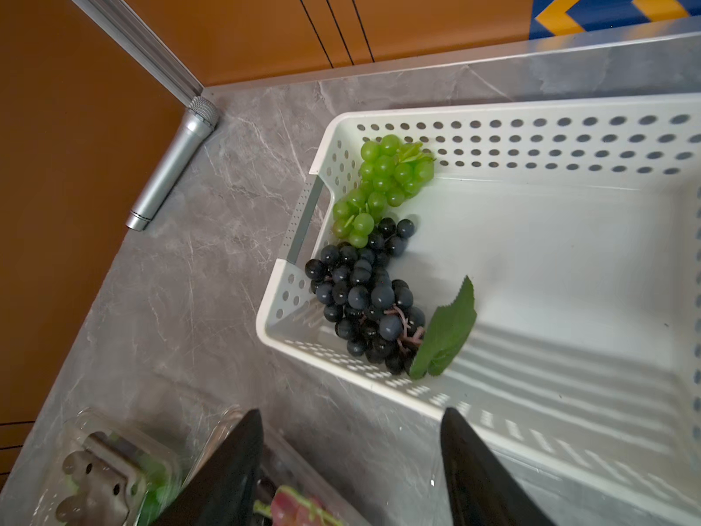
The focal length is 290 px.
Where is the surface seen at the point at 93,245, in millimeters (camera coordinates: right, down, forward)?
(-441, -29, 507)

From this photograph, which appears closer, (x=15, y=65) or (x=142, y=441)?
(x=142, y=441)

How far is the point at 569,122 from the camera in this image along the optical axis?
21.0cm

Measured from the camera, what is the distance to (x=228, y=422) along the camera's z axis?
0.305 metres

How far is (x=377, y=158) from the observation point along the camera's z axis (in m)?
0.284

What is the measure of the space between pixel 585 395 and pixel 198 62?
73.0 cm

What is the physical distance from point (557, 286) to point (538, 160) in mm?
100

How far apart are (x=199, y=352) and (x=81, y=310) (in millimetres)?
303

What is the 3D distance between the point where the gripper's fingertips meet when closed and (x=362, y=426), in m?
0.193

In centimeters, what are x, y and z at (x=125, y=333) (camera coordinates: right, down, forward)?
(-33.1, 9.6, 43.6)

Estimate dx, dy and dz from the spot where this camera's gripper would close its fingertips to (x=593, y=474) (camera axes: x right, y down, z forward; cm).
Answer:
(11.3, 4.4, 4.4)

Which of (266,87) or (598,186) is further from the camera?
(266,87)

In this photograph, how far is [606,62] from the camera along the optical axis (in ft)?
0.933

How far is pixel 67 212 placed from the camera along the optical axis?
0.476 m

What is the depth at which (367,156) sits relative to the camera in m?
0.285

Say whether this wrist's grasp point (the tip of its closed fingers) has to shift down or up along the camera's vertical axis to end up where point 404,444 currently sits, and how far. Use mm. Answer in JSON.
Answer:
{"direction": "down", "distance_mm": 93}

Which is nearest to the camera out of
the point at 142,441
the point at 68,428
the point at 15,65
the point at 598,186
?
the point at 598,186

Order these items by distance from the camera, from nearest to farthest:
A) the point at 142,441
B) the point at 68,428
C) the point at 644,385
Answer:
the point at 644,385 < the point at 142,441 < the point at 68,428

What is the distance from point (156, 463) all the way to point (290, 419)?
12.0cm

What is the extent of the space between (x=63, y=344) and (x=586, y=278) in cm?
72.2

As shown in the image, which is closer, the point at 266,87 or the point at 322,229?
the point at 322,229

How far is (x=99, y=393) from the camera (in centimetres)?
41.7

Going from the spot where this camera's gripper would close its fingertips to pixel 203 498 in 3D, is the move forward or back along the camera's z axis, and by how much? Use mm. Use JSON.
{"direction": "back", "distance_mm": 33}

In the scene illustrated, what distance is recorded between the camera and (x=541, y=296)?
24.3 cm

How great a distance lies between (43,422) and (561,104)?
0.728 meters

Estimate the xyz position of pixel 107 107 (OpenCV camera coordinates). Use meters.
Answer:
(-0.419, -0.250, 0.504)

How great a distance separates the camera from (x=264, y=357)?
0.331 m
